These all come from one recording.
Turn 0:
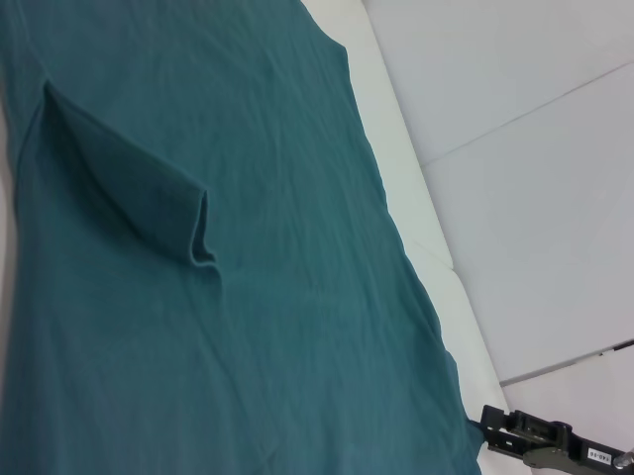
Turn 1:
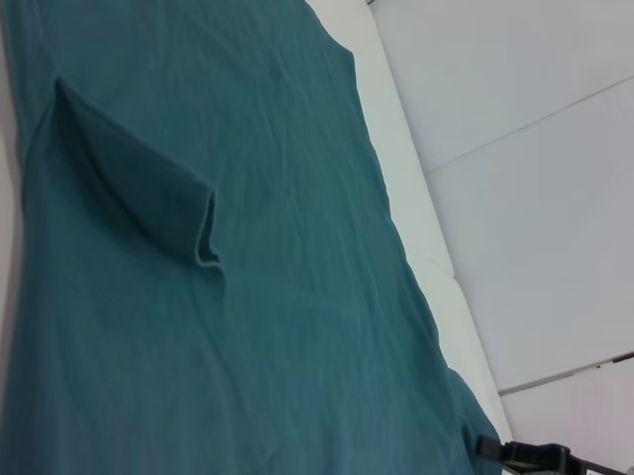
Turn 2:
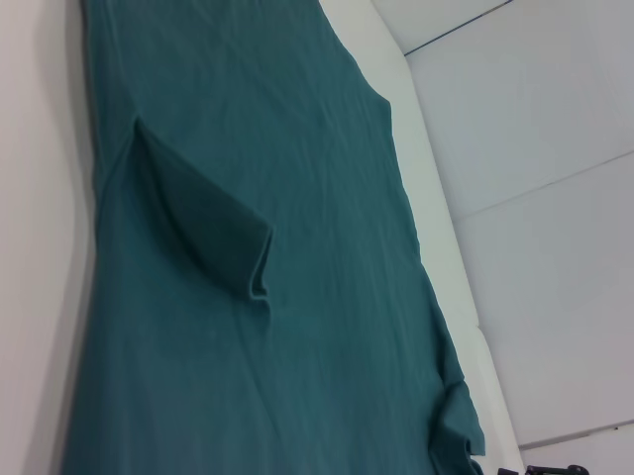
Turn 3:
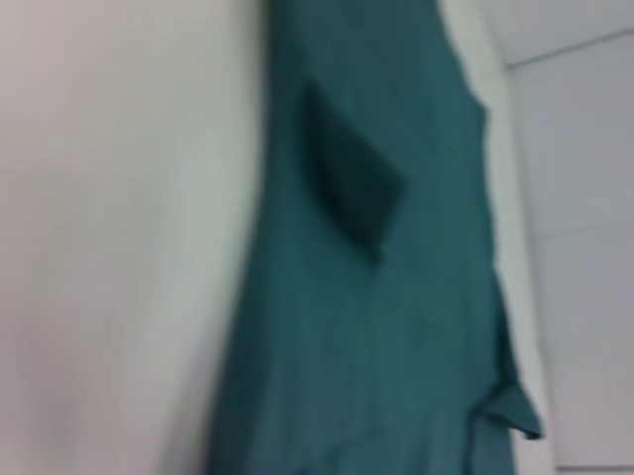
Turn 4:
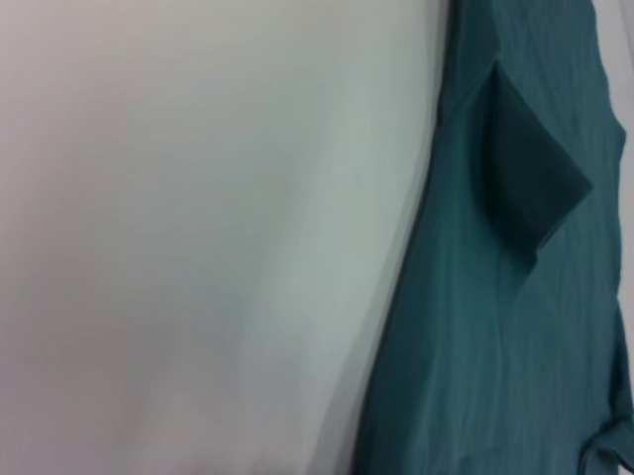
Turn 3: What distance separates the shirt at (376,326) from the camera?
The scene depth at the shirt at (376,326) is 15 in.
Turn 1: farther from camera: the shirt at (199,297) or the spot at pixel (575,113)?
Of the pair the shirt at (199,297) and the spot at pixel (575,113), the one farther out is the spot at pixel (575,113).
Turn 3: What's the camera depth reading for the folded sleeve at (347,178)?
From where the picture was taken, the folded sleeve at (347,178) is about 13 in away.
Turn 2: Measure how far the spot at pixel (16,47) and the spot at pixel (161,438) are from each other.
distance from the spot at pixel (16,47) to the spot at pixel (161,438) is roughly 7 in
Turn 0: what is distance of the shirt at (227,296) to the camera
The depth of the shirt at (227,296) is 14 in.
